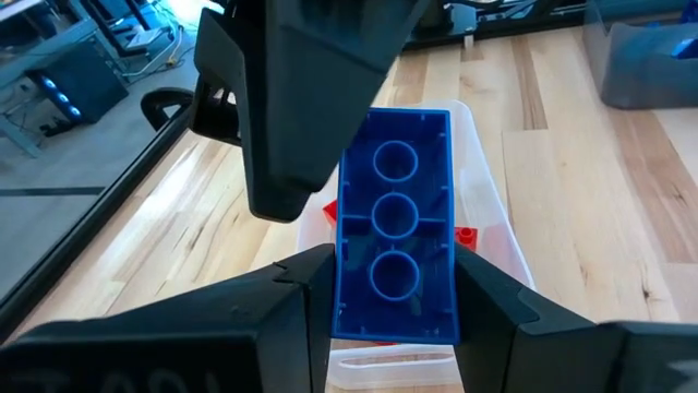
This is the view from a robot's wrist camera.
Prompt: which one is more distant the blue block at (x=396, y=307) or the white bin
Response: the white bin

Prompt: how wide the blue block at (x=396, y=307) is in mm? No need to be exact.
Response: 32 mm

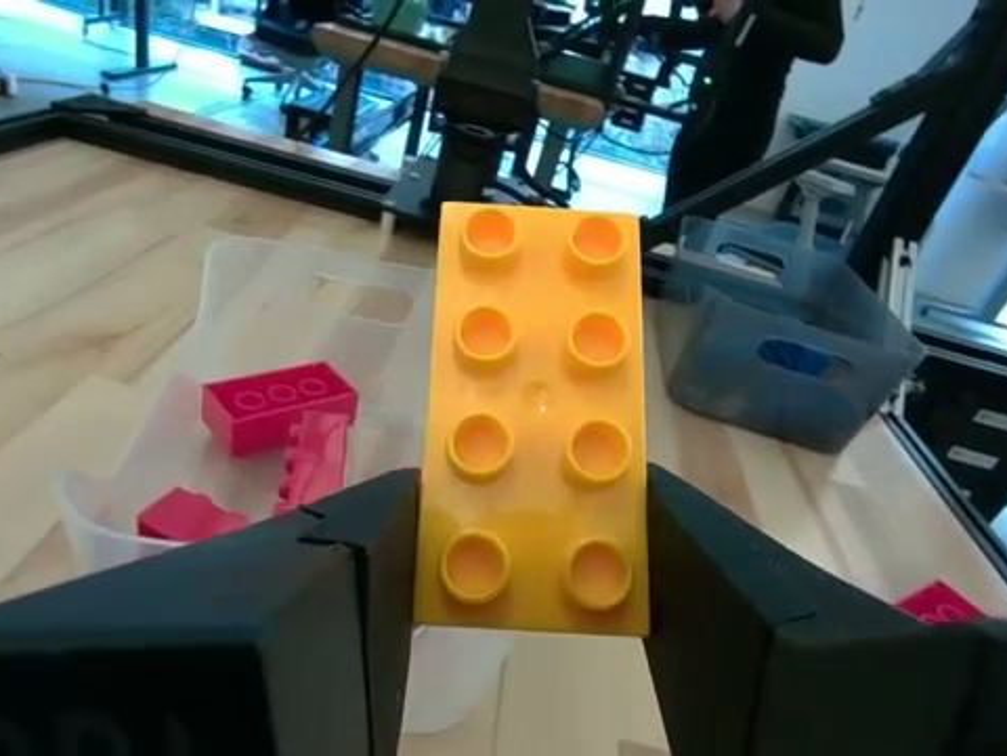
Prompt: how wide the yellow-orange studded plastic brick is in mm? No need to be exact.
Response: 31 mm

